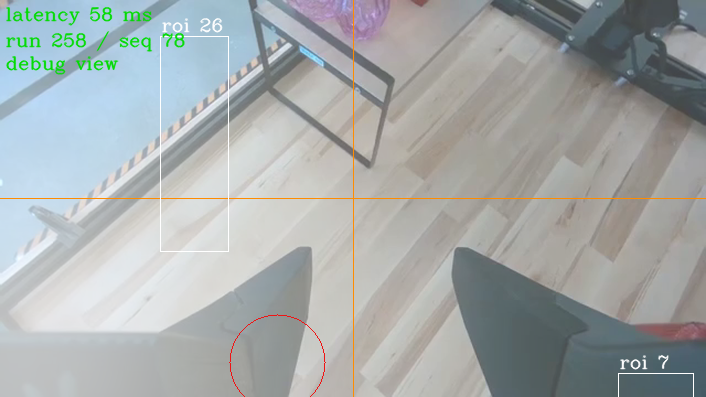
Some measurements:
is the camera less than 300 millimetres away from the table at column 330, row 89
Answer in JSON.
{"value": false}
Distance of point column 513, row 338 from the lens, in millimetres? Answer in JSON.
{"value_mm": 75}
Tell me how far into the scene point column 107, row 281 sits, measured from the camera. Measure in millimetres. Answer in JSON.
{"value_mm": 438}
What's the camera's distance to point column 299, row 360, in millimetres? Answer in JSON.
{"value_mm": 418}
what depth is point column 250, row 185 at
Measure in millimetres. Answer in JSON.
{"value_mm": 494}
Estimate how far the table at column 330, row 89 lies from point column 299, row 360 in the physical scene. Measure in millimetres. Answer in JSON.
{"value_mm": 389}
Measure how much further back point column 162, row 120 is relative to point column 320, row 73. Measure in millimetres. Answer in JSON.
{"value_mm": 933}
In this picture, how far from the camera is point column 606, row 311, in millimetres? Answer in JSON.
{"value_mm": 454}
